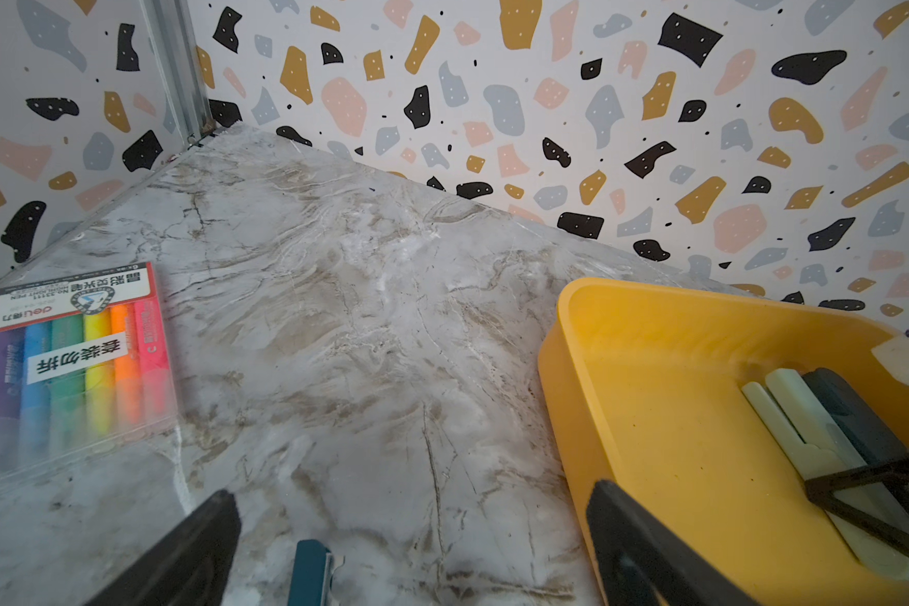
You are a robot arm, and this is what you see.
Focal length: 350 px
| gripper approach offset of the rainbow highlighter packet | 12.3 cm |
| the dark teal pliers depth | 16.8 cm |
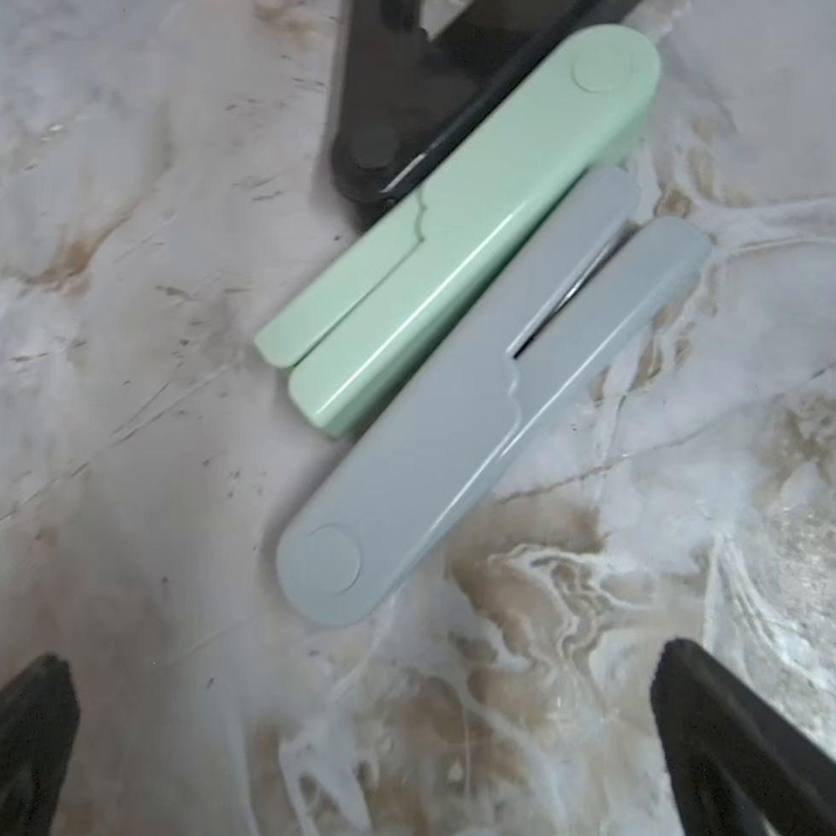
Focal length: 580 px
| gripper approach offset of the grey pliers at (474,407) | 7.2 cm |
